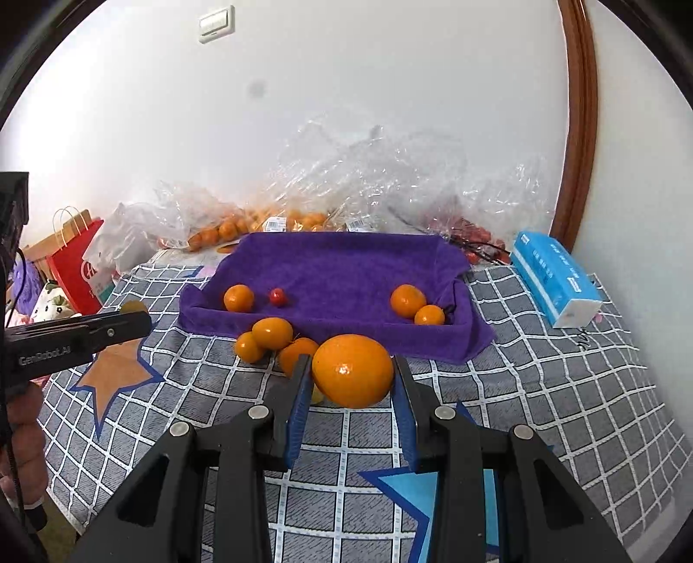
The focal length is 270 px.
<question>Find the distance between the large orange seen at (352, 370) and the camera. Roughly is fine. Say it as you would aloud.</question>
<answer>ten centimetres</answer>
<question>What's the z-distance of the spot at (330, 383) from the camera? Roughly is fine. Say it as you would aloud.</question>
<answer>ten centimetres</answer>
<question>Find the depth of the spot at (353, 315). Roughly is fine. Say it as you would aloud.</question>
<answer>thirty-two centimetres</answer>
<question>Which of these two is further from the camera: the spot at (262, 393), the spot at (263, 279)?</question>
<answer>the spot at (263, 279)</answer>
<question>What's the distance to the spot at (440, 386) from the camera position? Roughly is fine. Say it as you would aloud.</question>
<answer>twenty-three centimetres</answer>
